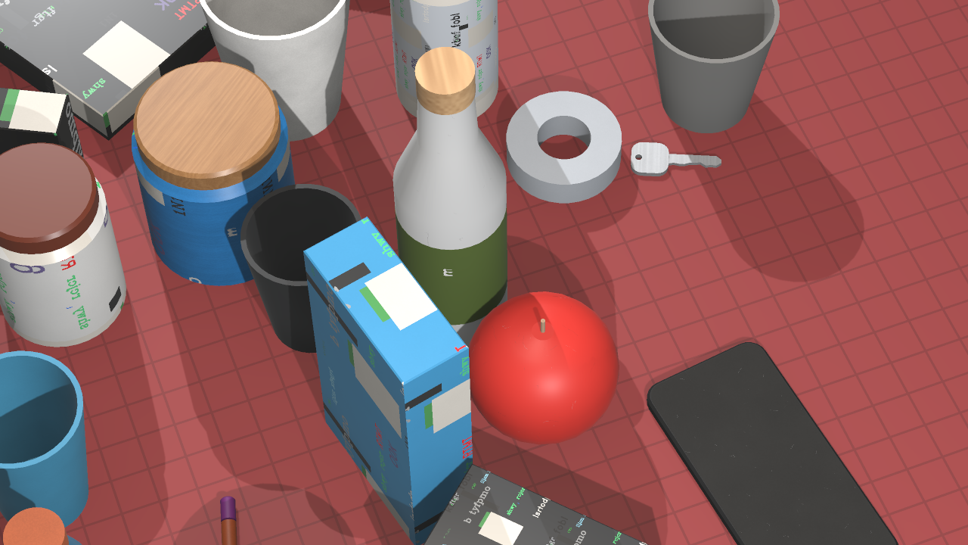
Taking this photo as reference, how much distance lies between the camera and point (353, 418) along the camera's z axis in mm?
1353

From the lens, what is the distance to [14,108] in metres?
1.449

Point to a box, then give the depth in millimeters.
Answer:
[390,375], 1240 millimeters

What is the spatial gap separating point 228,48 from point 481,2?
147mm

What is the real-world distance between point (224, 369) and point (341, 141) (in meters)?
0.170

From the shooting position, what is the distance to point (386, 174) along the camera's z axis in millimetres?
1509

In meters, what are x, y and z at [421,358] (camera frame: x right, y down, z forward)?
(-0.030, 0.042, 1.235)

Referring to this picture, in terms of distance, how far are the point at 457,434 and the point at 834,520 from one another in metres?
0.220

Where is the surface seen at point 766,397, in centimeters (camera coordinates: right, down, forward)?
(15.8, 6.9, 141.2)

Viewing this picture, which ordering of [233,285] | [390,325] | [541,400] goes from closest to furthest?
[390,325]
[541,400]
[233,285]

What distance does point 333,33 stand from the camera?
4.743ft

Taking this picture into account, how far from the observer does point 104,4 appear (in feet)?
5.087

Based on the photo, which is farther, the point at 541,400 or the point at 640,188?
the point at 640,188

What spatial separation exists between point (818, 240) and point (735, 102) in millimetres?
96

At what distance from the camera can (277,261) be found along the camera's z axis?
143.5cm

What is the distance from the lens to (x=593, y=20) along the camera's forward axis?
1.571 metres

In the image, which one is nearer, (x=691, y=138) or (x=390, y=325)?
(x=390, y=325)

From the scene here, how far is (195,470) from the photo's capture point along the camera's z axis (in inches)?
55.15
